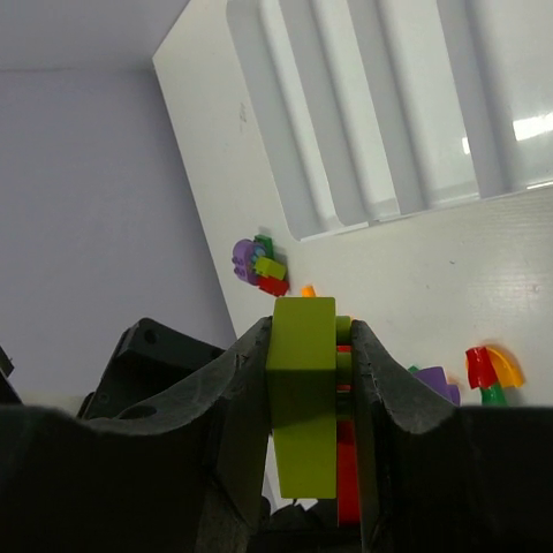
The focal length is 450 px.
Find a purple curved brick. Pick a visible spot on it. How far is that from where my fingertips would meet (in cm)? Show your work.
Where the fingertips would meet: pixel (312, 330), depth ~ 14.9 cm
Purple curved brick: pixel (244, 247), depth ~ 62.3 cm
Forward = object depth - fingertip depth = 62.3 - 14.9 = 47.4 cm
Right of the fingertips ~ -11.1 cm
Down from the fingertips ~ -5.6 cm
Total distance = sqrt(forward**2 + right**2 + down**2) = sqrt(47.4**2 + (-11.1)**2 + (-5.6)**2) = 49.0 cm
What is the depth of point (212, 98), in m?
0.647
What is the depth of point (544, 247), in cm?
33.1
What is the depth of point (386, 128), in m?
0.381
